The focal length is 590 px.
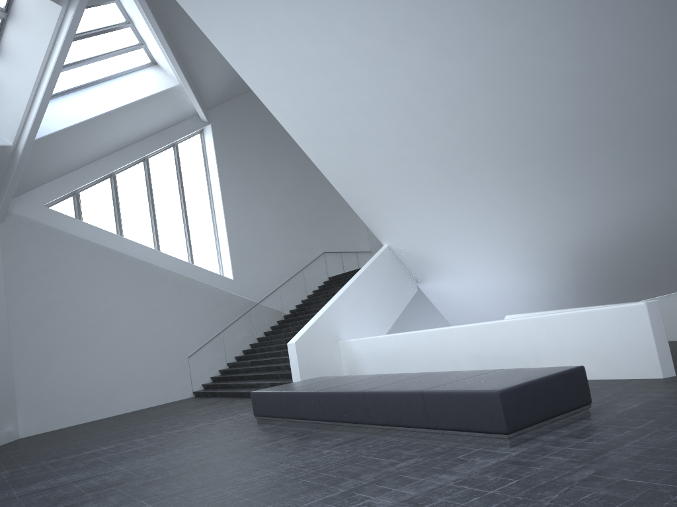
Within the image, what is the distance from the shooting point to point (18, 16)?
12394 millimetres

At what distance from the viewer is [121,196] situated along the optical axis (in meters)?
18.9

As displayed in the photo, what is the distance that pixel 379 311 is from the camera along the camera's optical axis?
1705cm

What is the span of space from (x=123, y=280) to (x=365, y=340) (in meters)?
8.19

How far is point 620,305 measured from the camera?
870 cm

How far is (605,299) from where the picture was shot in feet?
46.3

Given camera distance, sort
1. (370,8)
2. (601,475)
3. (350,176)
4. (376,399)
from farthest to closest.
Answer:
(350,176) → (370,8) → (376,399) → (601,475)

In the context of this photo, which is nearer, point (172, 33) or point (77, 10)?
point (77, 10)

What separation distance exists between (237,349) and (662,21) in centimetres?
1646

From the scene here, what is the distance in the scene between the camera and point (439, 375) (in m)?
8.03

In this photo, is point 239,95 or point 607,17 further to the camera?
point 239,95

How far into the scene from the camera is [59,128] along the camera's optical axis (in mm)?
15264

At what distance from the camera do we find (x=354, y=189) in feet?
53.0

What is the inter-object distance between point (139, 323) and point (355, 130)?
926cm

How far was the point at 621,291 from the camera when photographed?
1337 cm

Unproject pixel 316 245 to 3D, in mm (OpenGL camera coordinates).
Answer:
(-937, 350, -24808)

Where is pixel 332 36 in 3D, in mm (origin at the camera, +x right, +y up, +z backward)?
(-117, 4035, -10893)

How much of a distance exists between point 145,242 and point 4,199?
501 centimetres

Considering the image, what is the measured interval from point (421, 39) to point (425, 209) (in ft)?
19.2

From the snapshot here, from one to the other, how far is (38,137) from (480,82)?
11089 millimetres

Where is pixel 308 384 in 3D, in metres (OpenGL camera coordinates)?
(-0.51, -2.24, -10.01)

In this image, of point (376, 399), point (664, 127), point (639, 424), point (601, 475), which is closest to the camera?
point (601, 475)

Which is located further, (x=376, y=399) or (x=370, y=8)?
(x=370, y=8)
